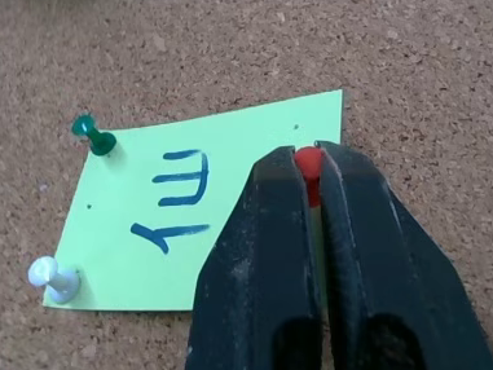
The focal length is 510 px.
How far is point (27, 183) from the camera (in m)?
0.145
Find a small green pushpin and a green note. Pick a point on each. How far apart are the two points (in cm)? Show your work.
Small green pushpin: pixel (104, 140), depth ~ 14.4 cm
Green note: pixel (153, 203), depth ~ 13.3 cm
Gap in the image plane ~ 2.3 cm
Depth gap = 14.4 - 13.3 = 1.1 cm
Straight-line distance = sqrt(gap in the image plane**2 + depth gap**2) = sqrt(2.3**2 + 1.1**2) = 2.5 cm
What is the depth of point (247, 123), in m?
0.142
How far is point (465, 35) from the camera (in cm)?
14.7
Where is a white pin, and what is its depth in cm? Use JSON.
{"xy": [61, 285], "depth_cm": 12.0}
